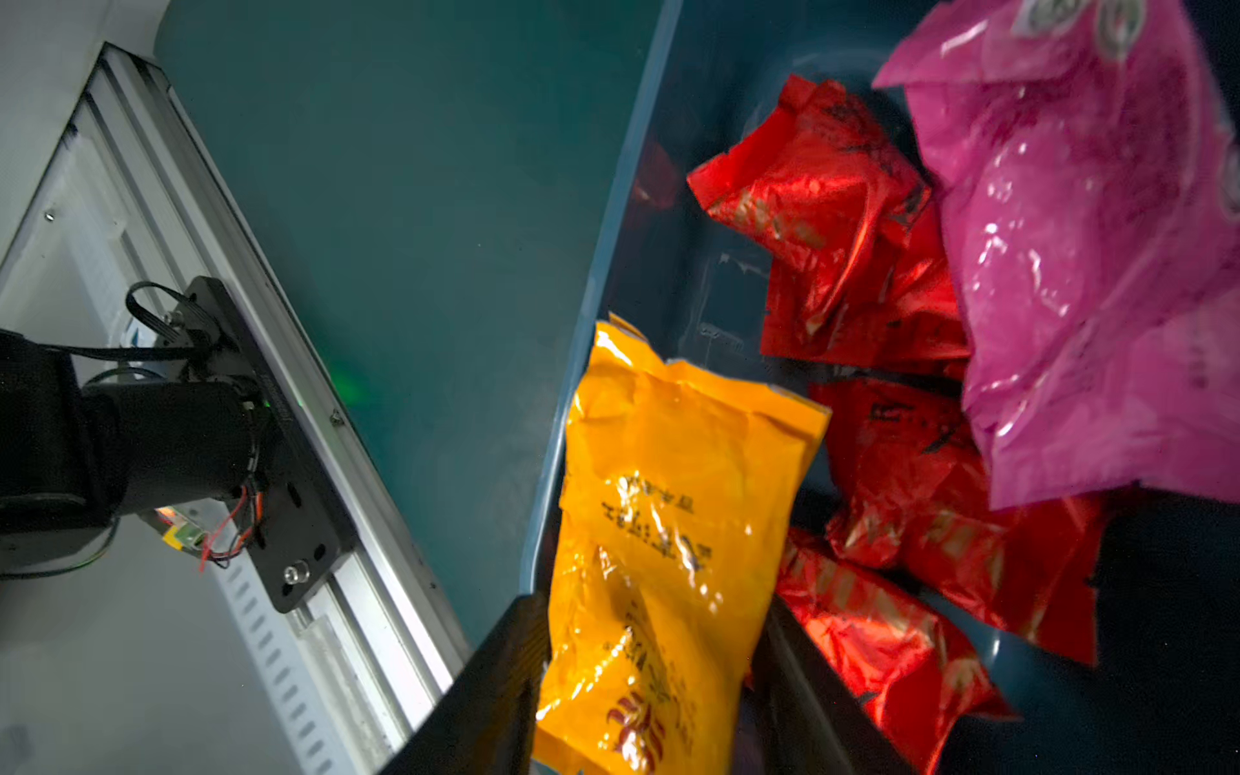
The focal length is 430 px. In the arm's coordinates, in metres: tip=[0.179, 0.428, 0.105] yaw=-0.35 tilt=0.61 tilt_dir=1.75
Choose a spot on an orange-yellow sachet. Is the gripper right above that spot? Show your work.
Orange-yellow sachet: at (664, 510)
Going straight down, the gripper lands at: (624, 632)
Offset right in the picture ≈ 0.009 m
Offset up in the picture ≈ 0.027 m
Picture right, in the arm's axes = (cos(yaw), sin(yaw)) = (cos(-0.35), sin(-0.35)) = (0.939, -0.343)
Picture up, in the arm's axes = (-sin(yaw), cos(yaw)) = (0.343, 0.939)
Move = offset right · picture right + offset up · picture up = 0.009 · (0.939, -0.343) + 0.027 · (0.343, 0.939) = (0.018, 0.022) m
New position = tip + move = (0.179, 0.428) + (0.018, 0.022) = (0.197, 0.450) m
Distance to move = √(0.018² + 0.022²) = 0.028 m
Lined up (within 0.02 m)? 0.028 ≥ 0.02, so no
